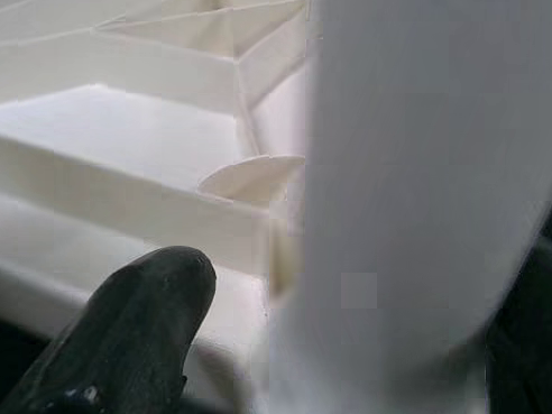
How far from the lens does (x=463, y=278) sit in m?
0.061

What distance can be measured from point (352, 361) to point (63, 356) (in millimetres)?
42

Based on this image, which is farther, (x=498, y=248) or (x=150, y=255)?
(x=150, y=255)

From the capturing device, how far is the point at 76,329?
67 mm

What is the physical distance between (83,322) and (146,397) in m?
0.015

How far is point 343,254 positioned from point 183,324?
3.1 centimetres

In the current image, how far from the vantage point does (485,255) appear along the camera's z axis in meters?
0.059

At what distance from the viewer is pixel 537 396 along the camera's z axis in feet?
0.221

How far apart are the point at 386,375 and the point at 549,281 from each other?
1.12 inches

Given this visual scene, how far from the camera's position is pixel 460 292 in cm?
6.2

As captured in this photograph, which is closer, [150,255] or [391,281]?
[391,281]

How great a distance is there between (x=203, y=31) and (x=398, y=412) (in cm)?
27.7

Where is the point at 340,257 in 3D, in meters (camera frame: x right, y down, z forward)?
(0.009, 0.007, 0.062)

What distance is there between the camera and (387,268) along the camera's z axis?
6.0 centimetres

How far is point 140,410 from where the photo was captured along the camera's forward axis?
0.062m

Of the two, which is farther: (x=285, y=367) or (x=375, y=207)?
(x=285, y=367)

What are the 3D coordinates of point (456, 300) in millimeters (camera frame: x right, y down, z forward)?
(26, 13, 63)

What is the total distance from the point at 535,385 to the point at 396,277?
0.031 metres

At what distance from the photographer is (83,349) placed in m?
0.062

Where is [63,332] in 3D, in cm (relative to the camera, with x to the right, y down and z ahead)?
(-3.2, 1.9, 6.9)

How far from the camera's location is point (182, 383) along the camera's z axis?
0.240ft
